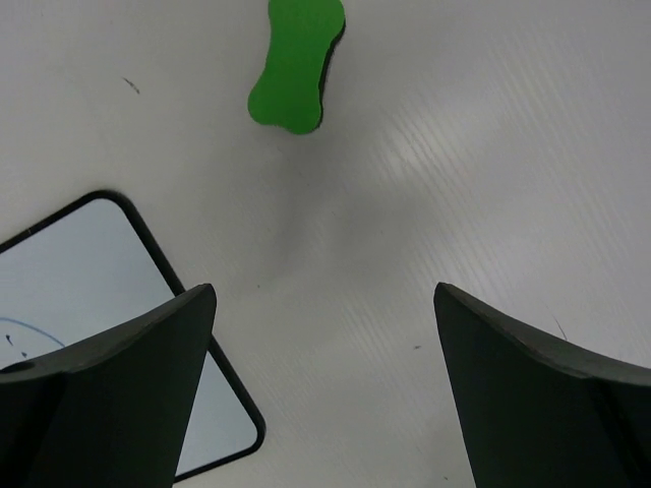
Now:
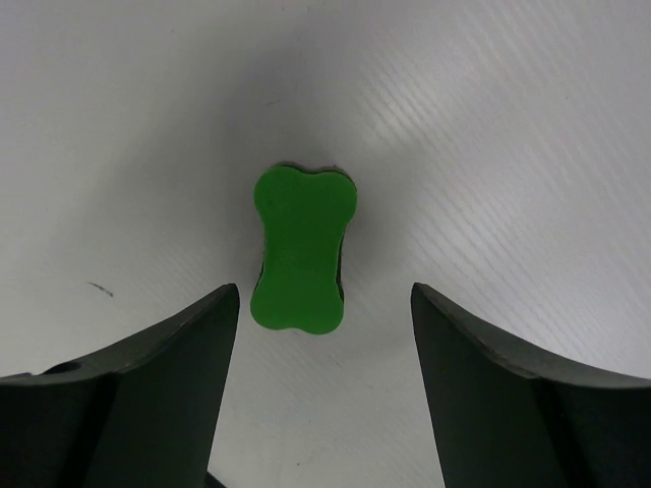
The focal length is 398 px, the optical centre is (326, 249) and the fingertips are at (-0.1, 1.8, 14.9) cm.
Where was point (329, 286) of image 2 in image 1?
[312, 90]
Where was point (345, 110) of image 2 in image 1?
out of view
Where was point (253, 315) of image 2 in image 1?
[249, 109]
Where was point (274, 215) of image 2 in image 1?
[280, 12]
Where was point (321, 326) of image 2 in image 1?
[300, 128]
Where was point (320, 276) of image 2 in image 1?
[307, 80]
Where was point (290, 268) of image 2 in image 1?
[284, 70]
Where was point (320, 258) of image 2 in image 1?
[309, 64]
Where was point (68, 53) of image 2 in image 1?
out of view
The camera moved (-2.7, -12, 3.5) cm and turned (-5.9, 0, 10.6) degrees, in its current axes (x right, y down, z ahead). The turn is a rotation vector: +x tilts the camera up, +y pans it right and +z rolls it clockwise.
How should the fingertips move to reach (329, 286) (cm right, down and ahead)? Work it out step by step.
Same point in image 1: (312, 90)
Lens distortion: small
With the camera's turn undone = (312, 90) rotated by (5.9, 0, -10.6) degrees = (277, 46)
Parallax in y = 46 − 286 = -240 px
Pixels from centre = 46 − 249 = -203 px
Depth = (focal length × move down − pixels from centre × move ahead) ÷ parallax = (398 × (-12) − (-203) × 3.5) ÷ (-240) = (-4776 − (-710.5)) ÷ (-240) = -4065.5 ÷ (-240) = 16.9 cm
Right of the camera = (x − centre x) × depth ÷ focal length = (329 − 326) × 16.9 ÷ 398 = 0.1 cm
Down from the camera = (y − centre y) × depth ÷ focal length = (286 − 249) × 16.9 ÷ 398 = 1.6 cm
Offset = (right, down, depth) − fingertips = (0.1, 1.6, 16.9) − (-0.1, 1.8, 14.9) = (0.2, -0.2, 2.0) cm
Between the fingers? maybe
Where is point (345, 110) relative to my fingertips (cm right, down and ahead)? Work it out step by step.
Same point in image 1: out of view, so can't triangulate
Depth ≈ 16.3 cm
Right of the camera = (x − centre x) × depth ÷ focal length = (345 − 326) × 16.3 ÷ 398 = 0.8 cm
Down from the camera = (y − centre y) × depth ÷ focal length = (110 − 249) × 16.3 ÷ 398 = -5.7 cm
Offset = (right, down, depth) − fingertips = (0.8, -5.7, 16.3) − (-0.1, 1.8, 14.9) = (0.9, -7.5, 1.4) cm
Between the fingers? no
